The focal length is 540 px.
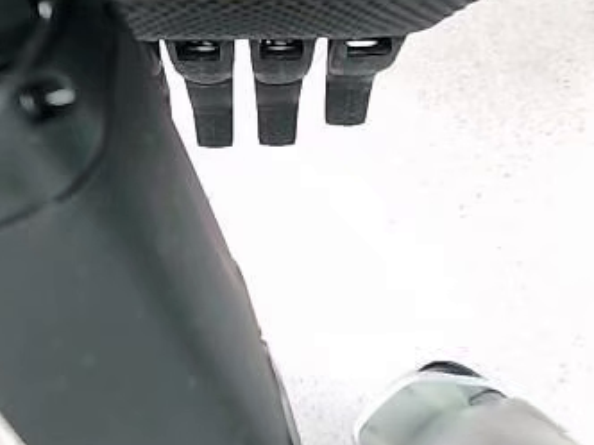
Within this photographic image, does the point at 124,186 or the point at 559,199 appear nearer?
the point at 124,186

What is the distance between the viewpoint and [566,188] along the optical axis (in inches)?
16.45

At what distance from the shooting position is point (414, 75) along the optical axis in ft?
1.488

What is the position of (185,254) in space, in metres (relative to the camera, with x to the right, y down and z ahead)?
(-0.013, 0.004, 0.059)

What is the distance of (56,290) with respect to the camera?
0.051m

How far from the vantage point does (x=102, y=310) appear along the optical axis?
54 mm

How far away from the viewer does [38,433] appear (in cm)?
5.9

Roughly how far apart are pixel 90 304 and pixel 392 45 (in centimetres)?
9.1

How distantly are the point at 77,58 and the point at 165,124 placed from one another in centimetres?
1.4

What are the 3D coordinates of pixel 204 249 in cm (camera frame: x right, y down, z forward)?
(-1.1, 0.3, 6.3)

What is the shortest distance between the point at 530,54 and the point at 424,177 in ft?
0.399

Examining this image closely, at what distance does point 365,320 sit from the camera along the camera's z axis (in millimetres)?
436

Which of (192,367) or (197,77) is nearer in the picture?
(192,367)

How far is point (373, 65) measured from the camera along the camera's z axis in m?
0.134

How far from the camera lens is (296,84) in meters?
0.159

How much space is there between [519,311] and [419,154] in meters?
0.135

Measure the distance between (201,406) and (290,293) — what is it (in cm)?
39.1

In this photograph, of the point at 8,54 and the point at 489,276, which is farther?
the point at 489,276

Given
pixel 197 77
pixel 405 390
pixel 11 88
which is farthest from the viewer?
pixel 405 390

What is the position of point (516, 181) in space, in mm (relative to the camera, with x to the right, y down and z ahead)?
(158, -32, 425)

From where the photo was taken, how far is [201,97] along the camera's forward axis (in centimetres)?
15.5

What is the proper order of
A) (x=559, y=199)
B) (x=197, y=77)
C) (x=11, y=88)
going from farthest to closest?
(x=559, y=199) > (x=197, y=77) > (x=11, y=88)
